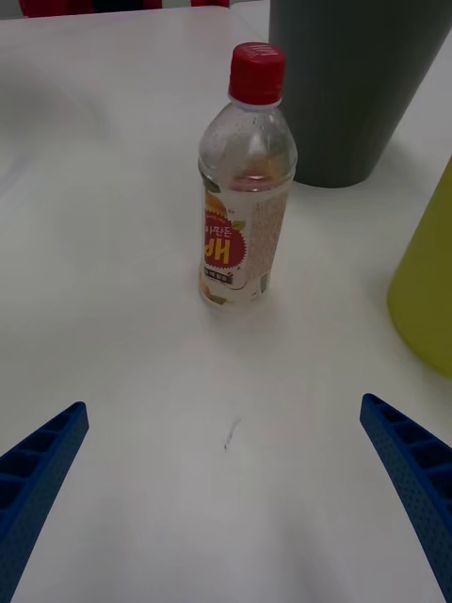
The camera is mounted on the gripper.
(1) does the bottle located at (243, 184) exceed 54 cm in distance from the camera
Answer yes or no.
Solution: no
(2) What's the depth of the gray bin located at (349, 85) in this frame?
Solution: approx. 35.9 cm
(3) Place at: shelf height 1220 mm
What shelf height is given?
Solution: 1220 mm
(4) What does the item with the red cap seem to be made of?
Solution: Clear plastic
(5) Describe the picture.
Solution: A clear, red-capped bottle with a colorful label stands on a white surface near a dark gray container and a partly visible yellow-green object, with blue gripper fingers at the lower edges.
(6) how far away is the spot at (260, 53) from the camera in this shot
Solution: approx. 20.0 cm
